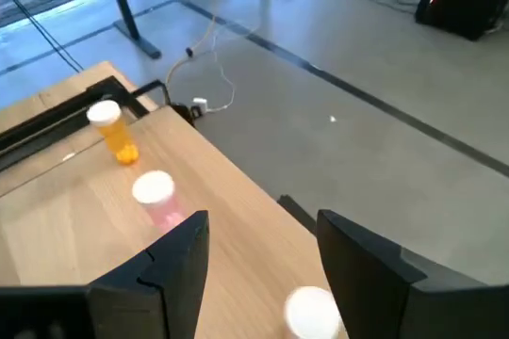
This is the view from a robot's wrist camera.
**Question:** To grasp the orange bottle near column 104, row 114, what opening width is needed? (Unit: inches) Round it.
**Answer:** ~1 in

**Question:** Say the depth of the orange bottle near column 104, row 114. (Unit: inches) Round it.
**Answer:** ~10 in

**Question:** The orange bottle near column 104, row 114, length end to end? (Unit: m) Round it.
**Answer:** ~0.06 m

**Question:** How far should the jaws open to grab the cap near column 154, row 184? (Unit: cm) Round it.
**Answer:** ~3 cm

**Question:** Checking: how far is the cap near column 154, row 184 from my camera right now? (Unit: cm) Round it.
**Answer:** ~20 cm

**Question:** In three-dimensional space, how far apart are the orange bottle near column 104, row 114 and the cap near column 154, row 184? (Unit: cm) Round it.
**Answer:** ~9 cm

